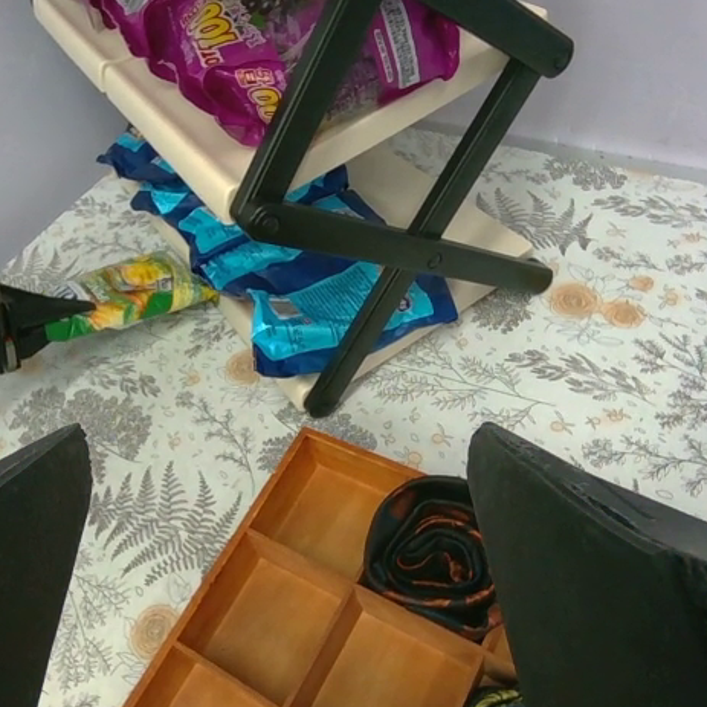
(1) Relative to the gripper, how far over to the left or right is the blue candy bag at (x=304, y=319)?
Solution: Right 19 millimeters.
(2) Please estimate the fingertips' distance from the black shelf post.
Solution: About 255 millimeters.
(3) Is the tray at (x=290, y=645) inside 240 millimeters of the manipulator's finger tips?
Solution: No.
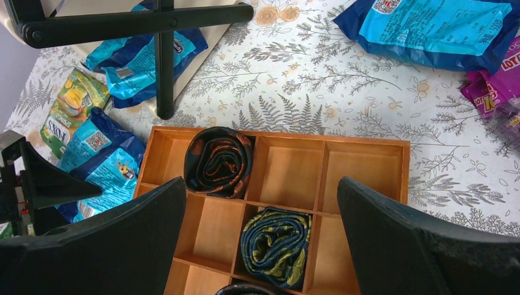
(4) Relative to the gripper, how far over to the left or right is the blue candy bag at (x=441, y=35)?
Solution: Right 202 millimeters.
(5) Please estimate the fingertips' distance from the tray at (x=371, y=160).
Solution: About 219 millimeters.
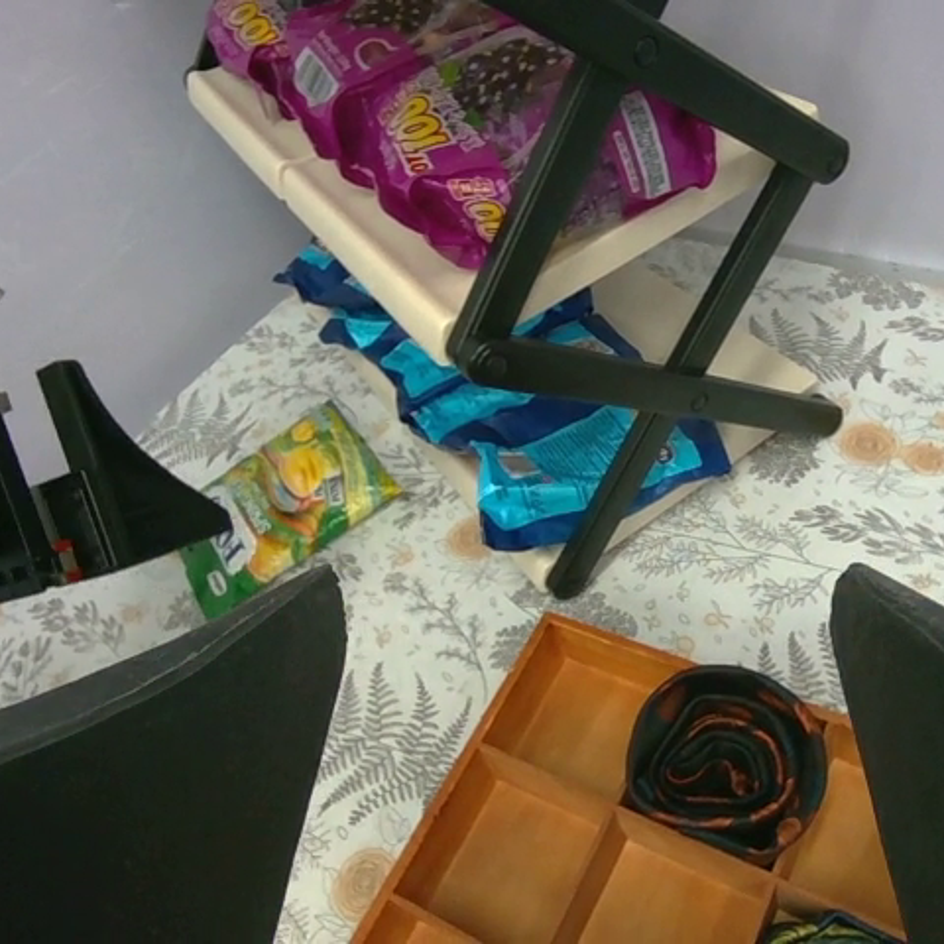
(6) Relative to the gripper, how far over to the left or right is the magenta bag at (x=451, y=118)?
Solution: Left 67 millimeters.
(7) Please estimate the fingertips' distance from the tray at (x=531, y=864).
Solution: About 359 millimeters.
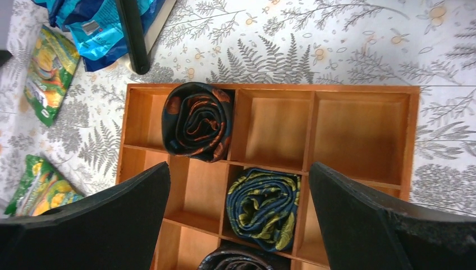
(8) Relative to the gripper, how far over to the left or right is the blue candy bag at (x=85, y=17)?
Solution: Left 230 millimeters.
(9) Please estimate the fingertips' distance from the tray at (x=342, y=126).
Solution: About 167 millimeters.
